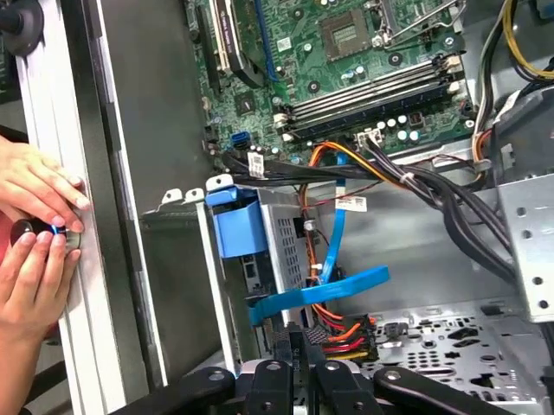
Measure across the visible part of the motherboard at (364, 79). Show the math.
Physical size: about 25.5 cm
Opposite edges: (200, 83), (464, 77)
Size in pixels = sqrt((464 - 200)^2 + (83 - 77)^2) = 264 px
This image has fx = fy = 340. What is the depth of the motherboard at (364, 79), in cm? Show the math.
Depth = focal length * physical size / size in pixels = 340 * 25.5 / 264 = 32.8 cm
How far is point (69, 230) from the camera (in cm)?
44.1
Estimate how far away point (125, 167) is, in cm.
21.5
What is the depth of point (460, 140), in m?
0.293
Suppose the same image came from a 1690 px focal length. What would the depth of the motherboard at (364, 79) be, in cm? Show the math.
Depth = focal length * physical size / size in pixels = 1690 * 25.5 / 264 = 163.2 cm
